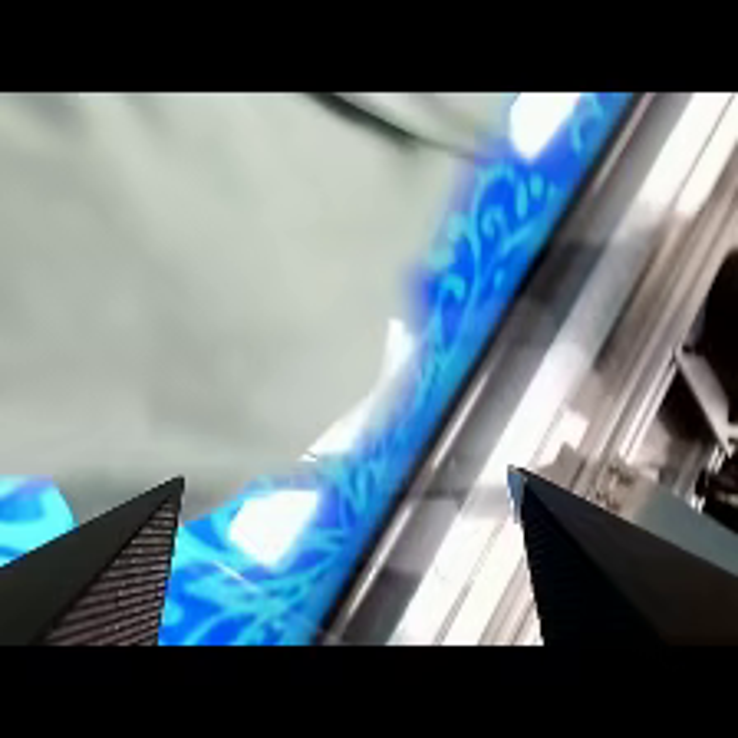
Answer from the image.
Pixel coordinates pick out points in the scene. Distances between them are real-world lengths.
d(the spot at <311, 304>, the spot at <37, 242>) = 0.13 m
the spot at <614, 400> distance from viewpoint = 0.53 m
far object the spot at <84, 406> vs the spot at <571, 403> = the spot at <571, 403>
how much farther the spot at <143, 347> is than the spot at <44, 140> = 0.04 m
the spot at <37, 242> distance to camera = 0.27 m
